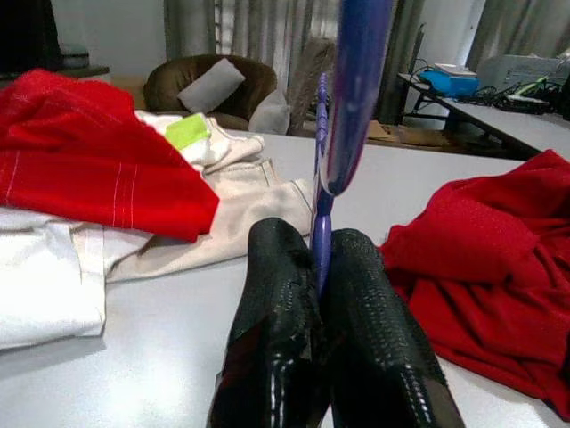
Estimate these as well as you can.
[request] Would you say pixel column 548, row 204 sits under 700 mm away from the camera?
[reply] Yes.
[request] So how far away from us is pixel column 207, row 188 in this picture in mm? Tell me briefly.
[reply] Somewhere near 385 mm.
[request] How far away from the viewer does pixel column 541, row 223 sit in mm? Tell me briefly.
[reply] Approximately 311 mm.
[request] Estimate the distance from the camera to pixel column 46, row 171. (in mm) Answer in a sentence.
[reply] It's 293 mm away.
